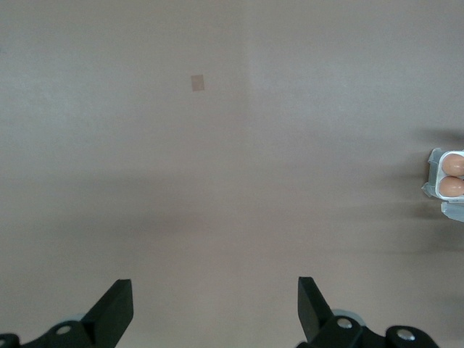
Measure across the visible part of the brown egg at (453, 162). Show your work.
Physical size ~ 4.2 cm
Endpoints: (453, 154), (453, 175)
Size in the image = 175 - 154 = 21 px
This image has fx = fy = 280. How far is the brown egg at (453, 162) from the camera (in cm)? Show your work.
Distance = focal length * physical size / size in the image = 280 * 4.2 / 21 = 56.0 cm
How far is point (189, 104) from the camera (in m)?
0.551
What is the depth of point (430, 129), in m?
0.569
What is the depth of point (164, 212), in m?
0.587
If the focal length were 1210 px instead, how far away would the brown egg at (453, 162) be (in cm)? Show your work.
Distance = focal length * physical size / size in the image = 1210 * 4.2 / 21 = 242.0 cm
